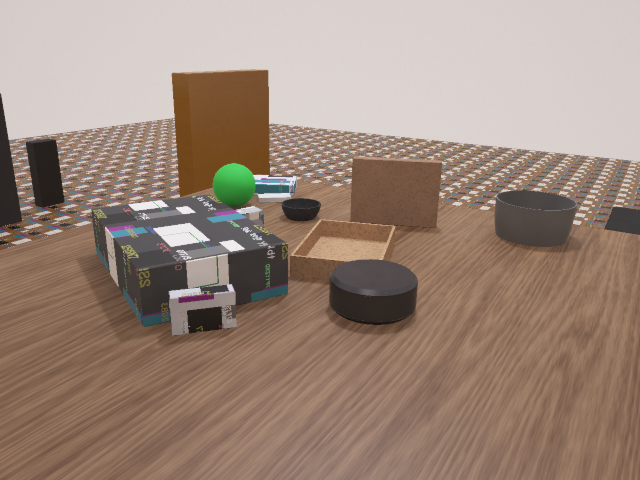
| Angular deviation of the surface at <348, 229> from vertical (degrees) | 0° |
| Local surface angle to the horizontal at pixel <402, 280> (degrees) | 1° |
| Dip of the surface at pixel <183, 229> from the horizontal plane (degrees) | 0° |
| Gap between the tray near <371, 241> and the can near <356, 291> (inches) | 0.3 in |
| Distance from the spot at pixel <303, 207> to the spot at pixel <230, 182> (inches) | 4.6 in |
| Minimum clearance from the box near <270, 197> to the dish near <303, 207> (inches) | 2.2 in |
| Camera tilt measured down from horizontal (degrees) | 19° |
